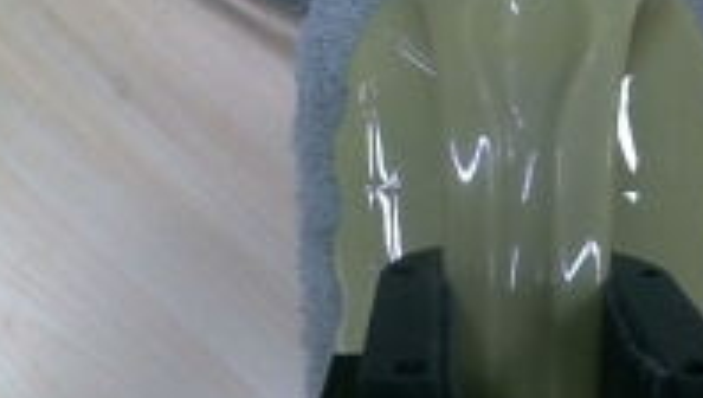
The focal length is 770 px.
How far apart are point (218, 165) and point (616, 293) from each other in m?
0.17

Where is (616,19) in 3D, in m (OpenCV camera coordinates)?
(0.033, -0.022, 0.095)

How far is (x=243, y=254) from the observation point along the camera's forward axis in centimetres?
24.0

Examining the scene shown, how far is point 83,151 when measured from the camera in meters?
0.25

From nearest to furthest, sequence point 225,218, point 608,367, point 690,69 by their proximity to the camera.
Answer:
1. point 608,367
2. point 690,69
3. point 225,218

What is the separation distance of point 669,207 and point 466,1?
0.156 ft

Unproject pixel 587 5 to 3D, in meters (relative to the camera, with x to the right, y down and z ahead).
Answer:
(0.029, -0.024, 0.095)

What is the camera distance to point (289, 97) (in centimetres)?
23.4

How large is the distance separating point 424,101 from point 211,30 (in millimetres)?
140

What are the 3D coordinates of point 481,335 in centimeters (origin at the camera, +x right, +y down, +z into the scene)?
(1.6, 1.7, 9.4)

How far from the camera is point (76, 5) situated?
0.804 feet

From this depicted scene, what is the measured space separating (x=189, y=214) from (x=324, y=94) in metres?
0.13

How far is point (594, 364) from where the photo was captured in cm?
9.2

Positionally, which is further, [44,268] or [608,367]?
[44,268]

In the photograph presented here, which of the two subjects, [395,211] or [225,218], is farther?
[225,218]

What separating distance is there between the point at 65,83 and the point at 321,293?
0.14 meters

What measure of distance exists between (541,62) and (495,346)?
0.04 meters

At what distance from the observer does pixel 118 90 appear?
0.801 feet

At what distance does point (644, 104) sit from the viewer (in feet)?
0.36

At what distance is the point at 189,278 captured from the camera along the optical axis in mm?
243

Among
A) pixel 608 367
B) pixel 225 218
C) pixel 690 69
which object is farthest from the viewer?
pixel 225 218

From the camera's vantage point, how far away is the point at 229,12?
0.24 m

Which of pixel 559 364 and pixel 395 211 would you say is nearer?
pixel 559 364
